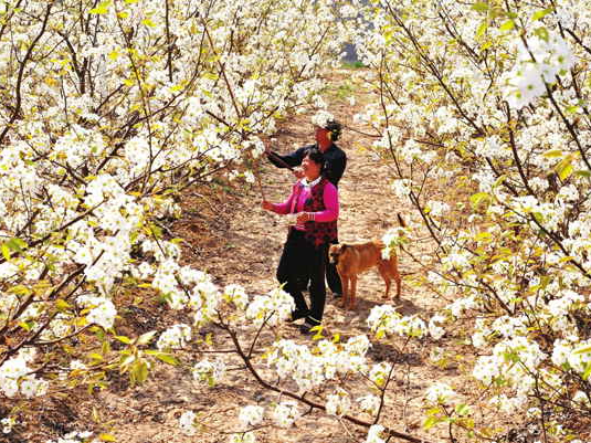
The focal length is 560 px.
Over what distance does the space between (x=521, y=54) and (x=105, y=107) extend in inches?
230

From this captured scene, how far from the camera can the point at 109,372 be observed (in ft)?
17.7

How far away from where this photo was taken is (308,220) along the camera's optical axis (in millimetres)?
5848

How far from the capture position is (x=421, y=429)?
4.75 meters

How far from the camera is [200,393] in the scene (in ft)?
17.4

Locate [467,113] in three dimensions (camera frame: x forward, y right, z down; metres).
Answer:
(5.72, 1.76, -1.11)

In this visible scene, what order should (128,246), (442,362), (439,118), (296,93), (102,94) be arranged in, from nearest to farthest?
(128,246), (442,362), (439,118), (102,94), (296,93)

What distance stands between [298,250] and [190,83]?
2.47 metres

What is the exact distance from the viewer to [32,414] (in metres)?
4.68

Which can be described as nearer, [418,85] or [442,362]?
[442,362]

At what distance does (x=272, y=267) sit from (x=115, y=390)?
3.30m

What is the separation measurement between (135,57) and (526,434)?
4348 mm

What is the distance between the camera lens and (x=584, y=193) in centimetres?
509

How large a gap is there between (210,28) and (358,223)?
4068 mm

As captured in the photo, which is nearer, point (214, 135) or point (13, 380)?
point (13, 380)

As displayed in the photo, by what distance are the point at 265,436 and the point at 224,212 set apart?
5.50 meters

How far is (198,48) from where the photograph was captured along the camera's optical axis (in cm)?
802

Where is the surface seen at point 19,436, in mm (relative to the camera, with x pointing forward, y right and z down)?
(4469, -2219, 1730)

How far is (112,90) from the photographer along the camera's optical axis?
723 cm

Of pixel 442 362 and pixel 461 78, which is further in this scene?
pixel 461 78

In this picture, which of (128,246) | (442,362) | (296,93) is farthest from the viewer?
(296,93)

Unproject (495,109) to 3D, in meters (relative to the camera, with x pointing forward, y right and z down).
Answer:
(6.03, 2.16, -1.20)

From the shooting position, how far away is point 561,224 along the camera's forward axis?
3.97 metres
